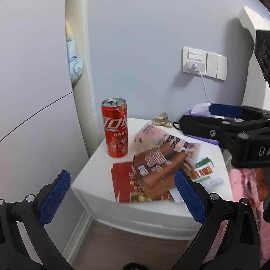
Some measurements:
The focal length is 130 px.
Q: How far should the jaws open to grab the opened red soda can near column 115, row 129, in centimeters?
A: Looks like 5.5 centimeters.
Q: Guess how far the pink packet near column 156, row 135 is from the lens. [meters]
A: Estimated at 0.395 meters.
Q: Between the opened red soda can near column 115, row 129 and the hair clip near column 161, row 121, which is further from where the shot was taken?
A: The hair clip sits farther back.
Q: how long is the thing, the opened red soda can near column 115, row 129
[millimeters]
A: around 150 millimeters
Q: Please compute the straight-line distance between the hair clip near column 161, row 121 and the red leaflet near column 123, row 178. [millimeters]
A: Roughly 264 millimeters.
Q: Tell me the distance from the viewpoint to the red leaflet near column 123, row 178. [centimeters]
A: It's 27.8 centimeters away.
